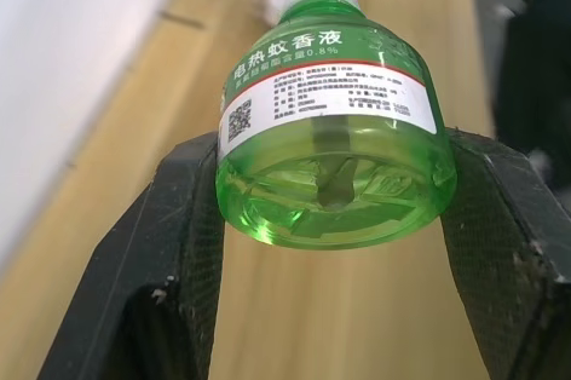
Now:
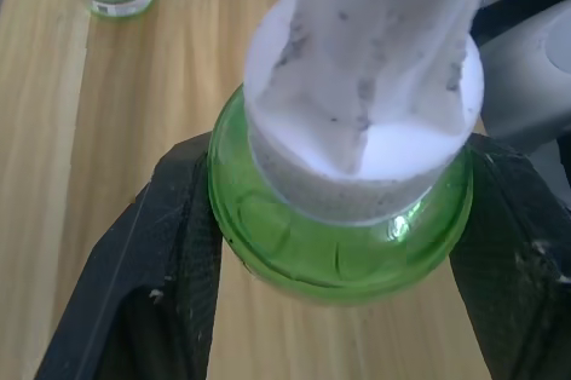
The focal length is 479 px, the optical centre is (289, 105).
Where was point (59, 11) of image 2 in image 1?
[156, 101]
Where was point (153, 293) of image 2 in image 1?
on the gripper
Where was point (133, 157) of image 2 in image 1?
hidden
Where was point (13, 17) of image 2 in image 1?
[121, 99]
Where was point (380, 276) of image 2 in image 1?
moved
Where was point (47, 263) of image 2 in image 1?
hidden
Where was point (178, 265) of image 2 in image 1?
on the gripper
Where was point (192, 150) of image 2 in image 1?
on the gripper
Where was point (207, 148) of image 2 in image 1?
on the gripper
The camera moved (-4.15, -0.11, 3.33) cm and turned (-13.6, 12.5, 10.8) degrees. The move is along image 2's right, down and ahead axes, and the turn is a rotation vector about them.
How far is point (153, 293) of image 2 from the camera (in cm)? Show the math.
Same point in image 1: it moves with the camera, so can't triangulate
Depth by eye ~ 5.8 cm
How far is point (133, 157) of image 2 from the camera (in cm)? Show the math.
Same point in image 1: hidden, so can't triangulate
Depth by eye ~ 24.7 cm
